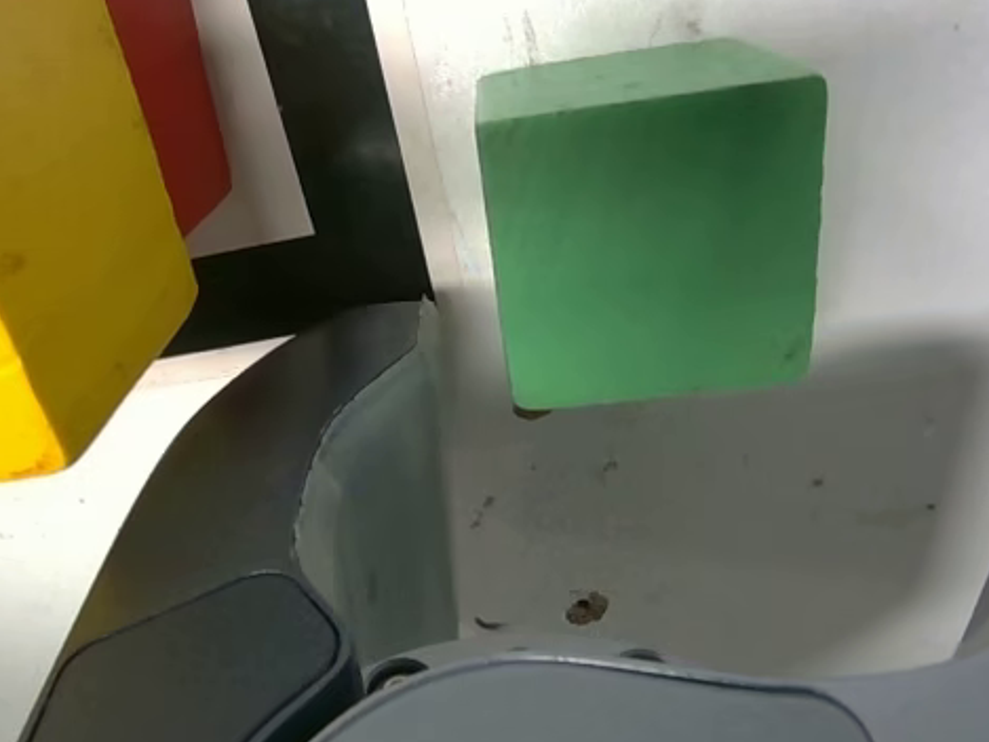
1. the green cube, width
About 1.6 inches
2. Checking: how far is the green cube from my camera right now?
About 3.9 inches
